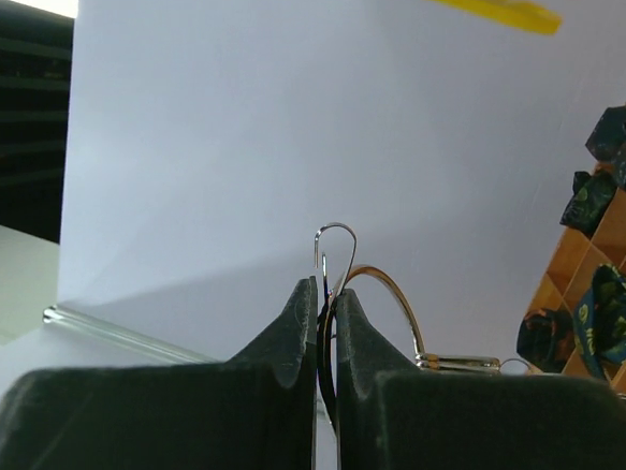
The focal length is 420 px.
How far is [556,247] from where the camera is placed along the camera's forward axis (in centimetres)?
60.8

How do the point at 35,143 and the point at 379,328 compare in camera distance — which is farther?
the point at 35,143

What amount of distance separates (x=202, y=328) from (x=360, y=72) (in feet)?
1.90

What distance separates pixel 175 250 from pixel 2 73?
1777 millimetres

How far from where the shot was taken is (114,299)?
904 mm

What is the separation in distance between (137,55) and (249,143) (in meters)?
0.25

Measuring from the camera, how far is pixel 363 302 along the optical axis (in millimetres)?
768

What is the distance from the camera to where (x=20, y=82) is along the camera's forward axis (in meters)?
2.03

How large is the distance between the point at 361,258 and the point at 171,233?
37.1 cm

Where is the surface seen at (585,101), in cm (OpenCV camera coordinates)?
(40.2, -19.7, 59.5)

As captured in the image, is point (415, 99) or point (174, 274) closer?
point (415, 99)

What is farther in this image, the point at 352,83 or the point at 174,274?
the point at 174,274

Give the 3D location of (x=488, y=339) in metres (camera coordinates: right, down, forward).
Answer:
(0.311, 0.186, 0.728)

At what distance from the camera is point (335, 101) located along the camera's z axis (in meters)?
0.68

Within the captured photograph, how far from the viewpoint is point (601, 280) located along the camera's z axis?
0.42m

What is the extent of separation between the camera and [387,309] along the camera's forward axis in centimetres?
76.0

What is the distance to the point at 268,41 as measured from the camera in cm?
68.2

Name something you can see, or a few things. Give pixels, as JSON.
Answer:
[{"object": "thin silver keyring", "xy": [335, 240]}]
